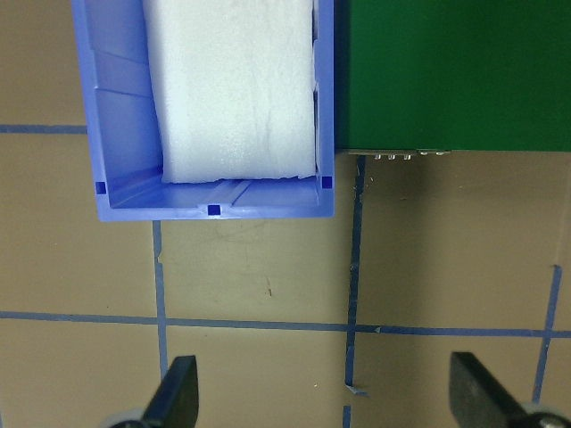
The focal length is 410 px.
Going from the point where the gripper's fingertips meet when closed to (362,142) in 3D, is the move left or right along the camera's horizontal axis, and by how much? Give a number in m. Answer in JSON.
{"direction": "right", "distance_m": 0.059}

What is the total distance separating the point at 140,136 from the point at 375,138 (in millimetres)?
229

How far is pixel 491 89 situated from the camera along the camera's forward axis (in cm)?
38.1

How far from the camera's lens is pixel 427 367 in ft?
1.73

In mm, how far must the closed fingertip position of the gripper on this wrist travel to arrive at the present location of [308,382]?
412

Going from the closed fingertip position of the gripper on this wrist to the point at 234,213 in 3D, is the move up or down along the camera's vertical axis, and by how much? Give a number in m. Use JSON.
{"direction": "up", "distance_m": 0.059}

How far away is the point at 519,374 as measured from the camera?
1.714 feet

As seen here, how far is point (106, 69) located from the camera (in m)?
0.35

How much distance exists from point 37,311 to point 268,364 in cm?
30.7

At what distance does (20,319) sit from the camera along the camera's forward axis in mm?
539

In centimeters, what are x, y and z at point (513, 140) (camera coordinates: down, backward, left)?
(-7.1, -39.0, -21.3)

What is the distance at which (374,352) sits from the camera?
0.53m

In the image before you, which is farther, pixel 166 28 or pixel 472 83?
pixel 166 28

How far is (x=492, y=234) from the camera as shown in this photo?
1.585 ft

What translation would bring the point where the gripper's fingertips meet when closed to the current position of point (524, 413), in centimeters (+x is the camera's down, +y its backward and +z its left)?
(-0.5, 5.1, -5.0)

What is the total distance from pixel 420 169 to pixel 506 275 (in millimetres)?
168

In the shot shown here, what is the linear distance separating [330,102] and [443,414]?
445mm

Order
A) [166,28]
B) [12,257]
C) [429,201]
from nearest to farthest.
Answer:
[166,28]
[429,201]
[12,257]

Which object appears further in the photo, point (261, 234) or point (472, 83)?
point (261, 234)

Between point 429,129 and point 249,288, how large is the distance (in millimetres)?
278

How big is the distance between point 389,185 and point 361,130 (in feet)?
0.35

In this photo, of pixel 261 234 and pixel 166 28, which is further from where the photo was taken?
pixel 261 234

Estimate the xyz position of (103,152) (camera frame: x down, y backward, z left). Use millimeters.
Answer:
(-53, -345, 153)

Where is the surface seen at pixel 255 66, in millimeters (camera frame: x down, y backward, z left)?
(-151, -419, 33)

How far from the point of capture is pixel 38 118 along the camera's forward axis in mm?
478

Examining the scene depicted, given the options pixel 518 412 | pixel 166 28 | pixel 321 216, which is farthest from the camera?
pixel 166 28

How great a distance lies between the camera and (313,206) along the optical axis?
34.2cm
